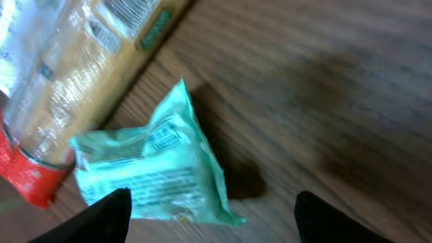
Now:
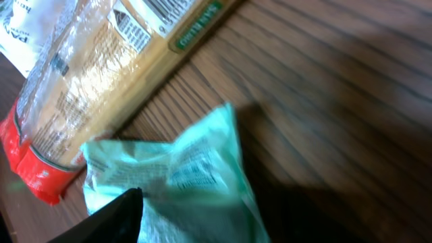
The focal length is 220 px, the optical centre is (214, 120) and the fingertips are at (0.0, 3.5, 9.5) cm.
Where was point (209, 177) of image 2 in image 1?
[174, 134]
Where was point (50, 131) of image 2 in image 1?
[39, 131]
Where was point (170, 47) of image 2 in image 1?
[136, 47]
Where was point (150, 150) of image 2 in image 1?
[129, 133]
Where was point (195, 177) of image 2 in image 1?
[165, 136]
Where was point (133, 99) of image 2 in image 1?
[111, 93]
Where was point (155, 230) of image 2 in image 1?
[140, 186]
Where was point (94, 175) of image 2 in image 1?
[85, 158]
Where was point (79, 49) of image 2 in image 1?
[61, 55]
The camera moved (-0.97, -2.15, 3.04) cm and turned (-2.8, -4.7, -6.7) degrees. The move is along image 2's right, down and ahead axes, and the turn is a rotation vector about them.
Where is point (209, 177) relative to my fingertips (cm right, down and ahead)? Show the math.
In image 1: (174, 134)
Lens distortion: small
Corrected for the turn = (174, 134) rotated by (2.8, 4.7, 6.7) degrees = (192, 119)
Parallax in y = 119 - 177 = -58 px
Pixels from centre = 119 - 120 = -1 px
Depth = (focal length * move down - pixels from centre * move ahead) / parallax = (220 * (-2.15) - (-1) * 3.04) / (-58) = (-473 - (-3.04)) / (-58) = -469.96 / (-58) = 8.1 cm
Right of the camera = (x - centre x) * depth / focal length = (209 - 214) * 8.1 / 220 = -0.2 cm
Down from the camera = (y - centre y) * depth / focal length = (177 - 120) * 8.1 / 220 = 2.1 cm
From the fingertips = (right, down, depth) - fingertips = (-0.2, 2.1, 8.1) - (0.0, 3.5, 9.5) = (-0.2, -1.4, -1.4) cm
Would the fingertips close on that exact spot? no
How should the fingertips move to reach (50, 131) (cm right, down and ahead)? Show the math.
In image 1: (39, 131)
Lens distortion: small
Corrected for the turn = (39, 131) rotated by (2.8, 4.7, 6.7) degrees = (67, 102)
Parallax in y = 102 - 131 = -29 px
Pixels from centre = 102 - 120 = -18 px
Depth = (focal length * move down - pixels from centre * move ahead) / parallax = (220 * (-2.15) - (-18) * 3.04) / (-29) = (-473 - (-54.72)) / (-29) = -418.28 / (-29) = 14.4 cm
Right of the camera = (x - centre x) * depth / focal length = (50 - 214) * 14.4 / 220 = -10.7 cm
Down from the camera = (y - centre y) * depth / focal length = (131 - 120) * 14.4 / 220 = 0.7 cm
From the fingertips = (right, down, depth) - fingertips = (-10.7, 0.7, 14.4) - (0.0, 3.5, 9.5) = (-10.7, -2.8, 4.9) cm
Would the fingertips close on that exact spot? no
